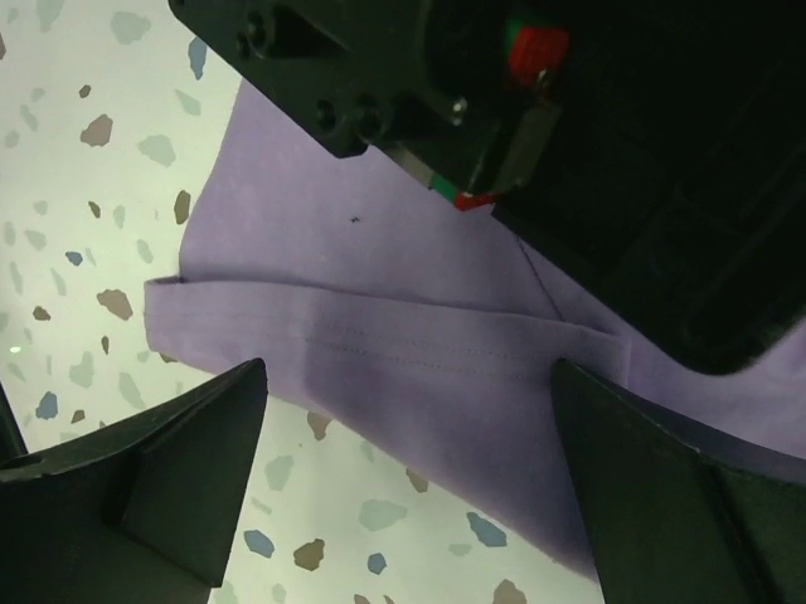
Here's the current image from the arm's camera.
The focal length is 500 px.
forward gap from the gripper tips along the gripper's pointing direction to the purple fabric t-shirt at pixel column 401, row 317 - 2.1 cm.
